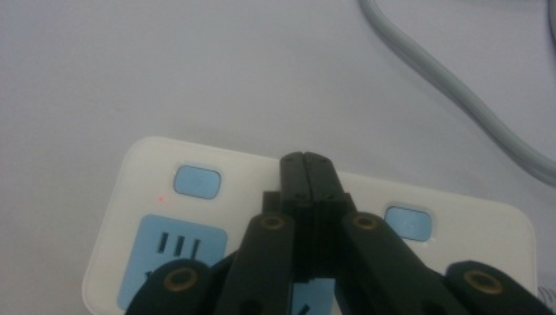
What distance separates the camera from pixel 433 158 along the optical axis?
147 millimetres

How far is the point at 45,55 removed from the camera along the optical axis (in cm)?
15.7

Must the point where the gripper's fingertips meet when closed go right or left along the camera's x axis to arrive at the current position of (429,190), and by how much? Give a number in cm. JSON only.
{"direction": "right", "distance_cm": 5.2}

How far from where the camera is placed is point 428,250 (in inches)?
4.23

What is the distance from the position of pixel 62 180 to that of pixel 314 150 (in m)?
0.127

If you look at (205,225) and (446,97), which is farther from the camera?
(446,97)

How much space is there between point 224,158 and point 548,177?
0.162 metres

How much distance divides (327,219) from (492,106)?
13.7cm

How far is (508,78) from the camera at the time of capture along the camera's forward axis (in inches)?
6.24

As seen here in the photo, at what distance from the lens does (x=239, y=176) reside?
11.3 centimetres

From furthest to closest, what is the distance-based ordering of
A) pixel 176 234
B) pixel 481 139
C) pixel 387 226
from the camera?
pixel 481 139, pixel 176 234, pixel 387 226

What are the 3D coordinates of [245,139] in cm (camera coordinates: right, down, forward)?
(-1.6, -0.9, 14.7)

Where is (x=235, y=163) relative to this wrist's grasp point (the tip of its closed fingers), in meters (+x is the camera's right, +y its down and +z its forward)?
(-0.026, -0.004, 0.002)

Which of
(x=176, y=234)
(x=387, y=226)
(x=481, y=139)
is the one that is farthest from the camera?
(x=481, y=139)

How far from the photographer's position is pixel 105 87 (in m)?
0.153

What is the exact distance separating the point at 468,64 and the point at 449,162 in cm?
5.9

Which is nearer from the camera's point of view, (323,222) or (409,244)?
(323,222)

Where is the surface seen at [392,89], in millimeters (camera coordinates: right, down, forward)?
(63, -37, 155)

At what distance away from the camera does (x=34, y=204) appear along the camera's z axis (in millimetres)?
138

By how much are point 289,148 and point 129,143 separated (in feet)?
0.270

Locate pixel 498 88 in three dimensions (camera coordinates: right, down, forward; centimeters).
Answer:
(12.3, -3.8, 15.7)

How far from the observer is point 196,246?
4.19 inches

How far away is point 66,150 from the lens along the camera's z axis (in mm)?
145

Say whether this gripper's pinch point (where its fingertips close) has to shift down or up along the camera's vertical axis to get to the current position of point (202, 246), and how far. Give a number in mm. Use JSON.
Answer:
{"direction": "down", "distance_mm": 27}

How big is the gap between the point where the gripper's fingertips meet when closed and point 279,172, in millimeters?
9

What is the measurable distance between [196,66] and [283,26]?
0.180ft

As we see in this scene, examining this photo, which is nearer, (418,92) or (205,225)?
(205,225)
